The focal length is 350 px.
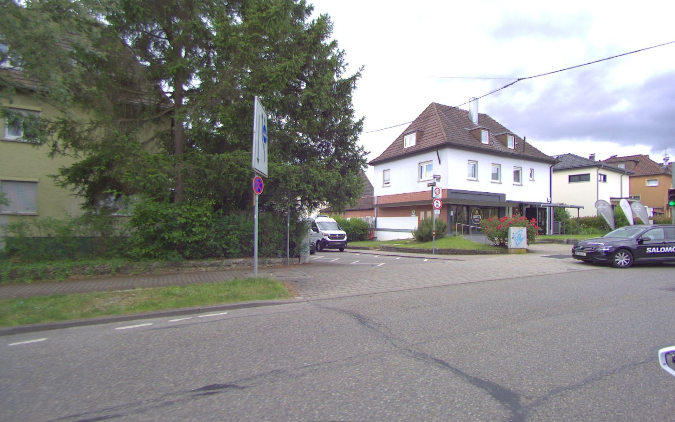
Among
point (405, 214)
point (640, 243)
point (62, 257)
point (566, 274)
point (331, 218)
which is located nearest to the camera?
point (62, 257)

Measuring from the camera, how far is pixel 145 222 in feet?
30.8

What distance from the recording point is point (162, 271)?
919cm

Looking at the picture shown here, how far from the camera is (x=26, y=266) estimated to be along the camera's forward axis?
8.02 metres

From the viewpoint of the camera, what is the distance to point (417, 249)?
65.8ft

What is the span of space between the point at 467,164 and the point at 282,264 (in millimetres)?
20195

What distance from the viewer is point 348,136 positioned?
1268cm

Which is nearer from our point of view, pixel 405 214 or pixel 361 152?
pixel 361 152

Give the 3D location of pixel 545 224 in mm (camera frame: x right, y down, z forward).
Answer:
(18215, 974, 30736)

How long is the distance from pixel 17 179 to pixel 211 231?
34.9 feet

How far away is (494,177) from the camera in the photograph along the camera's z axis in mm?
27843

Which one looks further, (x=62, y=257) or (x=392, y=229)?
(x=392, y=229)

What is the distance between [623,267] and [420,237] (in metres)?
12.3

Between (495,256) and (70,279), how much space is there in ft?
48.1

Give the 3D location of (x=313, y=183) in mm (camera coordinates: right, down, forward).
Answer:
(-855, -924, 11087)

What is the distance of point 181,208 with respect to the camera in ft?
31.6

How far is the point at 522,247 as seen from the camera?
660 inches

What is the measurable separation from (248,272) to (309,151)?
6195mm

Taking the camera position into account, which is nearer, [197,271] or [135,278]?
[135,278]

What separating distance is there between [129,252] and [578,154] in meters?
45.8

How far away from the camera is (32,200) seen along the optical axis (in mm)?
14353

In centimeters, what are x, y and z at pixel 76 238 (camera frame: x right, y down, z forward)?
(-664, 61, 870)

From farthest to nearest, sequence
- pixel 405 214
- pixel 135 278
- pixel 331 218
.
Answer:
pixel 405 214 → pixel 331 218 → pixel 135 278
